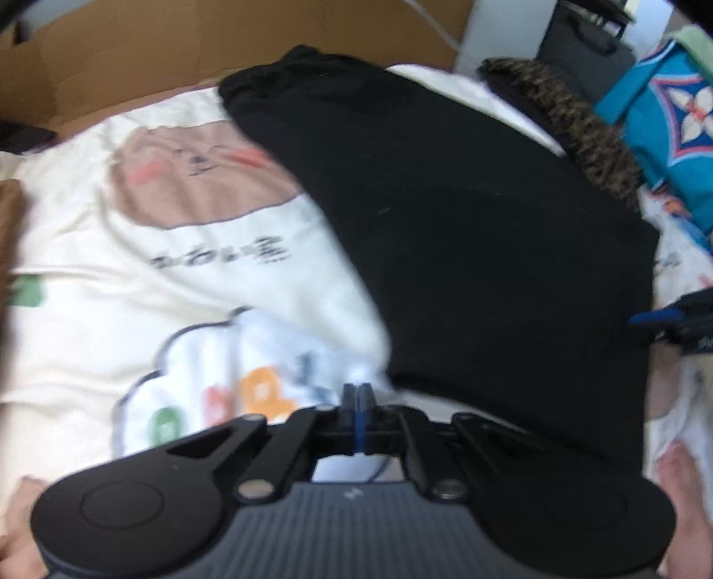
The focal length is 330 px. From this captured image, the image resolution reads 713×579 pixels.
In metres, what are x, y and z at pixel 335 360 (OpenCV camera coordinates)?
(-0.011, 0.028, 0.185)

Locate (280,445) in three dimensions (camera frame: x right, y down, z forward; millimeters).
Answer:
(-18, 32, 73)

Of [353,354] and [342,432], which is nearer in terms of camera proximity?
[342,432]

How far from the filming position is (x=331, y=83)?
32.0cm

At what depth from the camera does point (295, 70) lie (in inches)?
12.90

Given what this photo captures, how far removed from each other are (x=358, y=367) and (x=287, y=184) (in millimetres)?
173

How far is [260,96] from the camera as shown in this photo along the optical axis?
0.292 meters

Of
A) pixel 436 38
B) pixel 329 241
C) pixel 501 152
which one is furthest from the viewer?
pixel 436 38

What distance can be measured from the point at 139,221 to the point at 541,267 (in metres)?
0.333

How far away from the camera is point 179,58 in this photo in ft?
1.221

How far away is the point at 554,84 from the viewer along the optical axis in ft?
1.187

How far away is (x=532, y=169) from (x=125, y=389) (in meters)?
0.423

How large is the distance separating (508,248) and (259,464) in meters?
0.237

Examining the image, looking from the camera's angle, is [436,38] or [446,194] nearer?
[446,194]

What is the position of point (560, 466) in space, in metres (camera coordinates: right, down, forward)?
(0.049, 0.037, 0.060)

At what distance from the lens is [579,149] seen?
330 mm

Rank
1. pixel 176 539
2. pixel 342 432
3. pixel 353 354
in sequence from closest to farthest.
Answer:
pixel 176 539, pixel 342 432, pixel 353 354

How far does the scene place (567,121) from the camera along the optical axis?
0.330 metres

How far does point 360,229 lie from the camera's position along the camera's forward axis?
8.74 inches

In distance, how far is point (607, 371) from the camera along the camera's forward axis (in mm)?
193

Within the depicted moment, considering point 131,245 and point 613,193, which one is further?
point 613,193

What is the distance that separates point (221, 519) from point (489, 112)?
529 millimetres

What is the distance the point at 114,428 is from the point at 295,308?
5.43 inches
